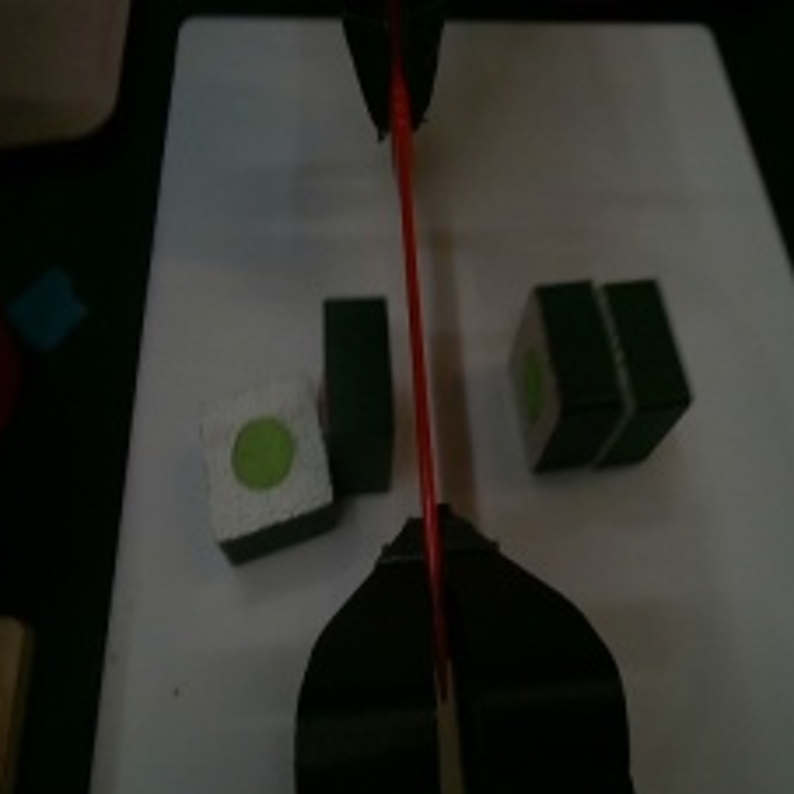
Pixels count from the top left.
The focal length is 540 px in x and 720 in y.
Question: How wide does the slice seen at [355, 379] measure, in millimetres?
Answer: 19

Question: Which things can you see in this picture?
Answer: There are four dark green sushi-like pieces on a white board, a thin red blade or strip, black gripper parts, and a small blue item off to the left.

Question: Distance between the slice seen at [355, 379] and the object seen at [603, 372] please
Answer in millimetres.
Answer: 74

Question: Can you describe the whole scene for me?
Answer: The view is dim and looks down at a white board on a dark surface, with black gripper parts at the top and bottom and a thin red strip running between them. Dark green pieces that look like toy sushi sit on both sides of the strip, and one on the left shows a white face with a green circle. Parts of a few other objects are visible along the left edge.

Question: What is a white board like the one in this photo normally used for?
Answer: Cutting or preparing food on.

